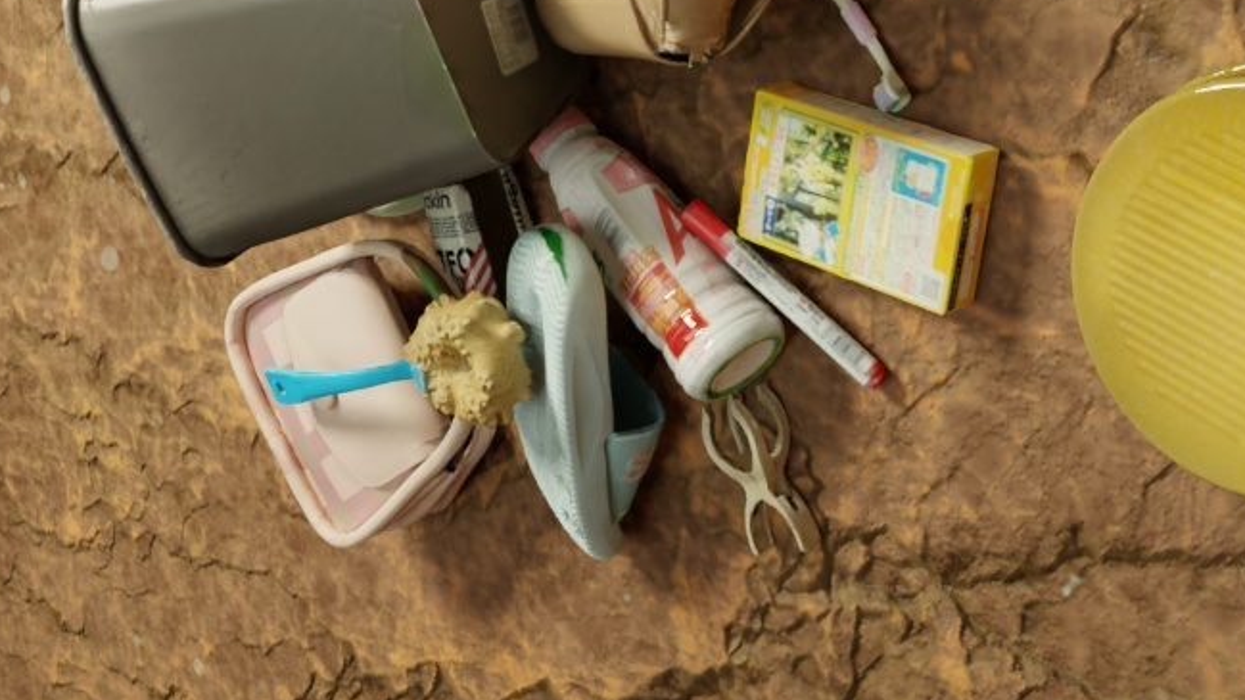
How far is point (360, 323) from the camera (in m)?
1.123
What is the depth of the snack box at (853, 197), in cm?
93.3
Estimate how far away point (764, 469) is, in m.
1.013
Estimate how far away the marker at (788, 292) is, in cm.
97.6
